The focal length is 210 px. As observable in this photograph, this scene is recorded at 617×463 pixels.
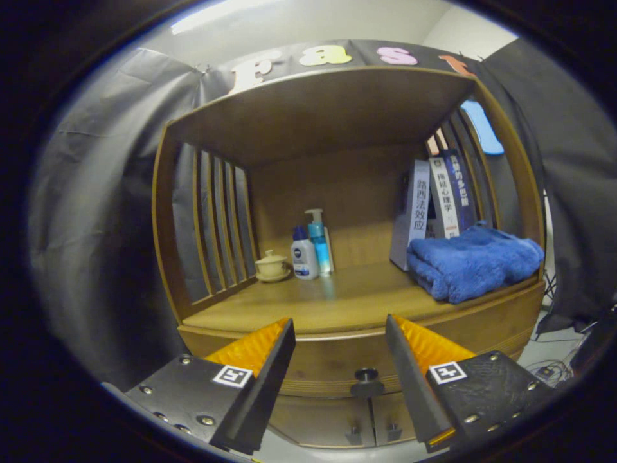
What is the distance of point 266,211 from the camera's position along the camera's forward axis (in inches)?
23.17

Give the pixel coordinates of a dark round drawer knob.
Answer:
(366, 375)

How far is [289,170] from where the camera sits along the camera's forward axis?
57.6cm

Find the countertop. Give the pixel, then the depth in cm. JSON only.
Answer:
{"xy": [337, 302], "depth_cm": 28.2}

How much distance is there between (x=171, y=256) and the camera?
11.28 inches

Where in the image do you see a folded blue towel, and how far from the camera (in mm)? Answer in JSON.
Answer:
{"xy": [472, 260], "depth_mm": 175}

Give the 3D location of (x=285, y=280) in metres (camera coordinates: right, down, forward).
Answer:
(-0.058, 0.131, 0.482)

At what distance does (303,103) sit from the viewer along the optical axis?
31.2 cm

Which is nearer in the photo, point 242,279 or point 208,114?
point 208,114

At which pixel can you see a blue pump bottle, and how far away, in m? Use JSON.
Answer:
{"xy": [319, 243], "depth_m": 0.481}

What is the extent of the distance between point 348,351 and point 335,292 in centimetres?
14.9

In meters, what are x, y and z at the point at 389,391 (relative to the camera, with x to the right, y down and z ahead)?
(0.088, 0.226, 0.169)

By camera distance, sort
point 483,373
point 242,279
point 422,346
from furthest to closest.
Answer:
point 242,279
point 422,346
point 483,373

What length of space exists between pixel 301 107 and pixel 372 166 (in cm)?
28.6

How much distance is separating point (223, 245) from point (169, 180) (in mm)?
200

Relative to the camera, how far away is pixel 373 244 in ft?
1.73

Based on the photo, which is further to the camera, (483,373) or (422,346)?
(422,346)

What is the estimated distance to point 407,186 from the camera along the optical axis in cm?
40.9

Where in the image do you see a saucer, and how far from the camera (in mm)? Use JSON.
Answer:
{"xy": [274, 278], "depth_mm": 479}

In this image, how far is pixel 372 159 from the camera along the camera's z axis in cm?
52.9

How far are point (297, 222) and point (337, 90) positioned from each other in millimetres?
387

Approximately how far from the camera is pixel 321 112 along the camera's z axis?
0.35 meters
